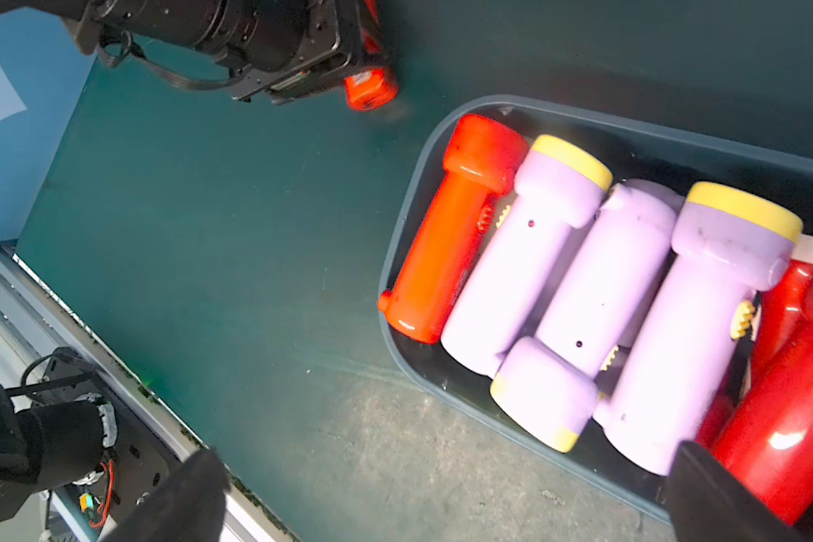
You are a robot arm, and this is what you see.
Align with the storage tub at (x=679, y=138): left or right?

right

Distance the end effector must still advance to come level with the red flashlight at (x=372, y=88)? Use m. Digits only.

0.312

How much further along its pointing direction must the tool tip go to reach the level of the storage tub at (x=679, y=138)? Use m. Digits only.

0.173

left/right distance from the fingertips to the red flashlight at (x=372, y=88)
Use m. Digits only. Use signs: + is right.

-0.046

on the wrist cam picture how far up or down is the storage tub at (x=679, y=138) from where the fingers aim
Use m. Digits only. Count up as positive.

+0.006

